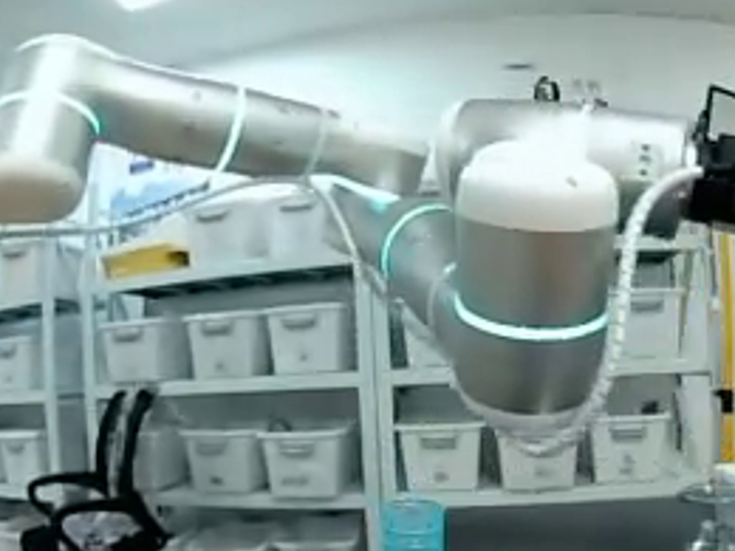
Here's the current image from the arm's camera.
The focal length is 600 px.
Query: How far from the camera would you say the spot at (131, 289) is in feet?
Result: 7.5
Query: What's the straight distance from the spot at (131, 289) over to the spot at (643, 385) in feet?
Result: 6.8
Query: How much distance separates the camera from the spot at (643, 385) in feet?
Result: 7.1
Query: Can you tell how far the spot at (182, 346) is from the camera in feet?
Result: 7.3
